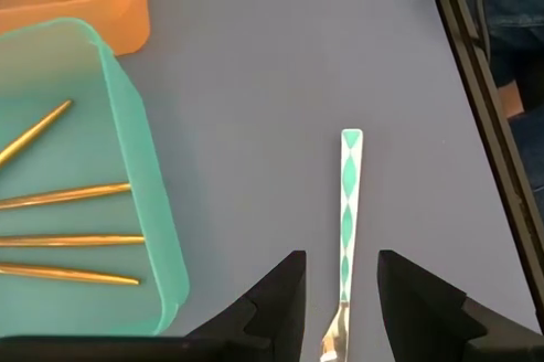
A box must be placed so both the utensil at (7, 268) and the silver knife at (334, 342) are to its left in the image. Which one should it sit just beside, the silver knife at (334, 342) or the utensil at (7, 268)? the silver knife
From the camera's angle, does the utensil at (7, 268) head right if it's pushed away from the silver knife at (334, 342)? no
